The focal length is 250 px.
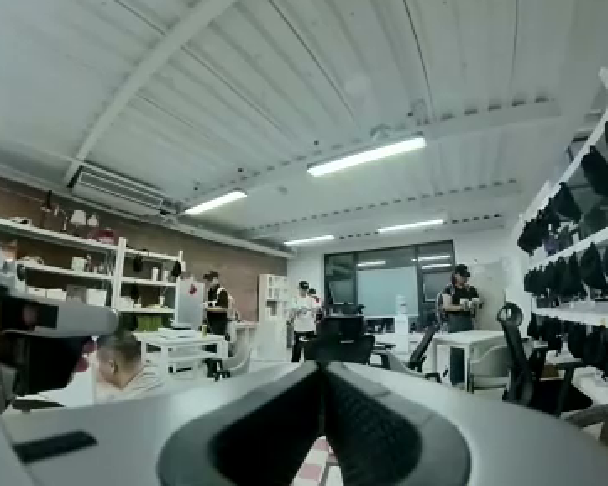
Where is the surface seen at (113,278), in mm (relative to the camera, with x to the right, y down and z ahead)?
(-2688, 491, 3152)

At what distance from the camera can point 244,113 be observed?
7.418 ft

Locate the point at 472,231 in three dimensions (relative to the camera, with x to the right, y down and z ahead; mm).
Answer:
(3384, -239, 4460)

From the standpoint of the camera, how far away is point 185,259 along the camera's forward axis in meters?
4.643

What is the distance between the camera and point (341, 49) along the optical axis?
1550mm

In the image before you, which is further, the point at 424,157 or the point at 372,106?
the point at 424,157

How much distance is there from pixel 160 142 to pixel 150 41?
4.645ft

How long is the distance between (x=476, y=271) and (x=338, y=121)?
4.114m

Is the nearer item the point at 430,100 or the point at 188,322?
the point at 430,100

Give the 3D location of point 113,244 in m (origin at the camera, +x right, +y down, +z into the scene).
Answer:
(-2.739, 0.025, 3.231)

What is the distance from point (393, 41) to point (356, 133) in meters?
1.104

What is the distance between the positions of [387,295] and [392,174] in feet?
9.034

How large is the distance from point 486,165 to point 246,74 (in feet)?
10.108

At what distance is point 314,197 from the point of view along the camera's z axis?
411.6 centimetres

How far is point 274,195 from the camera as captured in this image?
4.070 meters

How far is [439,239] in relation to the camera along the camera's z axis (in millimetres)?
4636

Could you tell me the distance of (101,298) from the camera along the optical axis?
2.974 meters

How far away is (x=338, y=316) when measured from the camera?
1587 mm

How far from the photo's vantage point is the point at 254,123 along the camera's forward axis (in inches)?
94.60

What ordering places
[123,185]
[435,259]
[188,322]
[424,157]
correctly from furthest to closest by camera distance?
1. [435,259]
2. [188,322]
3. [123,185]
4. [424,157]

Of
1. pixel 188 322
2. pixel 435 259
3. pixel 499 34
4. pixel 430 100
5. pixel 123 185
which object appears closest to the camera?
pixel 499 34

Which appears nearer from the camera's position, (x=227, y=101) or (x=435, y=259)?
(x=227, y=101)

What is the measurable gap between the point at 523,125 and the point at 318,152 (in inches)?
85.32
